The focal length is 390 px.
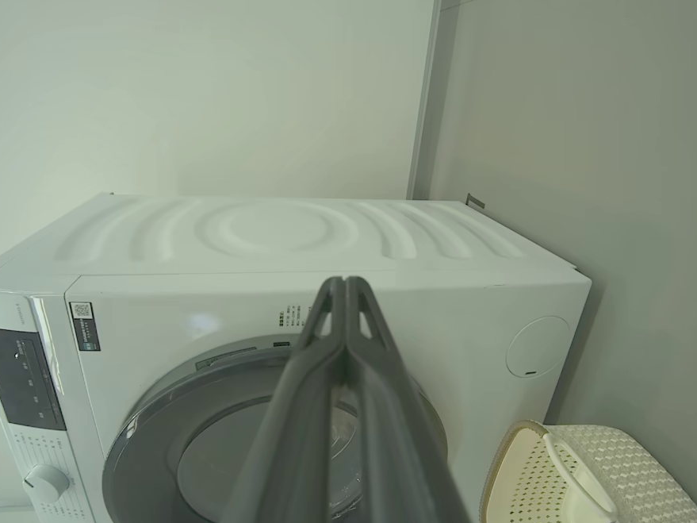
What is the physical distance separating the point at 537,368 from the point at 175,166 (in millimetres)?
927

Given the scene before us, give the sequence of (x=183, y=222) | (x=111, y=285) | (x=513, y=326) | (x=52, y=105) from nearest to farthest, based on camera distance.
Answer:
1. (x=111, y=285)
2. (x=513, y=326)
3. (x=183, y=222)
4. (x=52, y=105)

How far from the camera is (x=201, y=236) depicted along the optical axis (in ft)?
2.026

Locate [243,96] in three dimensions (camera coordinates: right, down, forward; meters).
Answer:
(-0.262, -0.408, 0.974)

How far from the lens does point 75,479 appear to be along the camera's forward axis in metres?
0.535

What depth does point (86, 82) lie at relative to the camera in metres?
0.895

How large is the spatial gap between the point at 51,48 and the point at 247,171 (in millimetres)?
508

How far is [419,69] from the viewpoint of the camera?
3.320 feet

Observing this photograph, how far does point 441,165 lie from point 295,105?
428mm

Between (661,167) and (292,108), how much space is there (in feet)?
2.569

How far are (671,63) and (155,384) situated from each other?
0.740 meters

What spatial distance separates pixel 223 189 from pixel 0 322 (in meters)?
0.662

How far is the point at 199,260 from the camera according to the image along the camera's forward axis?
1.722 ft

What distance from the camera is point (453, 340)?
0.522 meters

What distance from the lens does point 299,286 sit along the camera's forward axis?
48.4 centimetres

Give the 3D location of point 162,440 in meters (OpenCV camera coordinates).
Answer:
(-0.246, 0.237, 0.490)

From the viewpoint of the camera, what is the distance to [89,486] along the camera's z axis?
1.774 feet

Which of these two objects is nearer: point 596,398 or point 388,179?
point 596,398

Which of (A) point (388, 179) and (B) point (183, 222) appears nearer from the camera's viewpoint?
(B) point (183, 222)

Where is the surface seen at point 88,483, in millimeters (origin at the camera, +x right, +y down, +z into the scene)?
(-391, 333, 539)

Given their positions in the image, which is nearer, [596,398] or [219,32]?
[596,398]

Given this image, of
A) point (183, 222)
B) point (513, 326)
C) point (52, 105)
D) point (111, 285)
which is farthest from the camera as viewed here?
point (52, 105)

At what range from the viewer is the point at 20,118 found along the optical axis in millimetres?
896
